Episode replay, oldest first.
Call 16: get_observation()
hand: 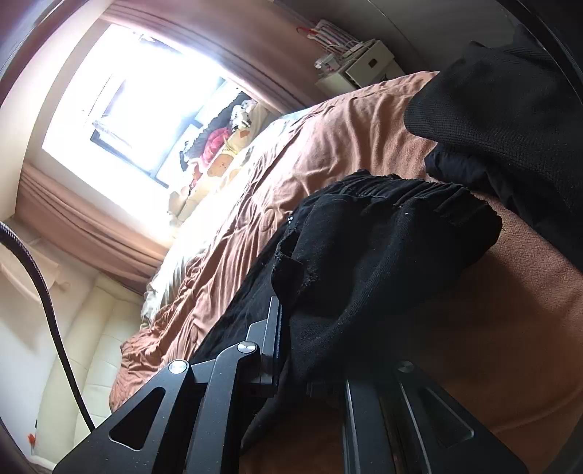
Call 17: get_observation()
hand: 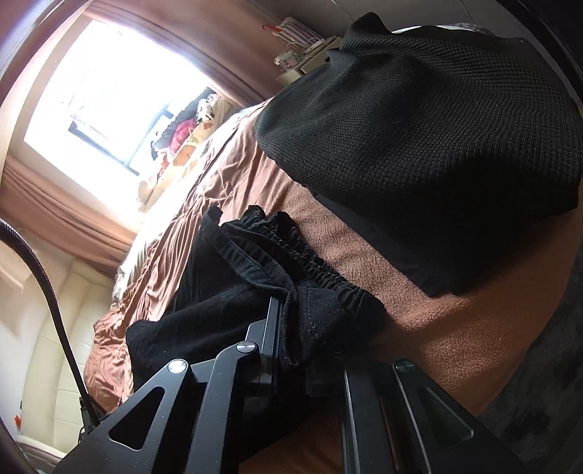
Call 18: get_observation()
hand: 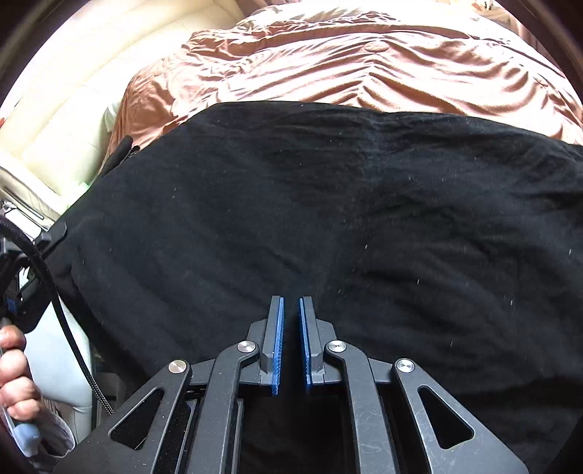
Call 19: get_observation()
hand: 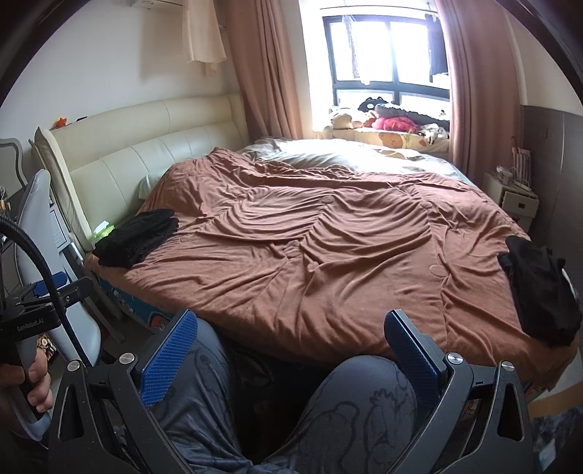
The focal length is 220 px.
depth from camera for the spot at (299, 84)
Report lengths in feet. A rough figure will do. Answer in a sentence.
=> That's 5 ft.
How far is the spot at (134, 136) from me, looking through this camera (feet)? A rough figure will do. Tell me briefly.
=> About 3 ft.
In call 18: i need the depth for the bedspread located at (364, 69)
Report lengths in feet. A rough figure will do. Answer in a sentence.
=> The bedspread located at (364, 69) sits about 1 ft away.
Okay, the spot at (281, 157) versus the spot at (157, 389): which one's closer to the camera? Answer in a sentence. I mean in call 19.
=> The spot at (157, 389) sits closer.
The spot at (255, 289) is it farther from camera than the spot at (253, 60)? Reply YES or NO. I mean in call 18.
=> NO
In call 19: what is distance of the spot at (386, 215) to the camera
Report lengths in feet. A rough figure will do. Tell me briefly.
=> About 2 ft.
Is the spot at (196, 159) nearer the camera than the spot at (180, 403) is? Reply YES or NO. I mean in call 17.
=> NO
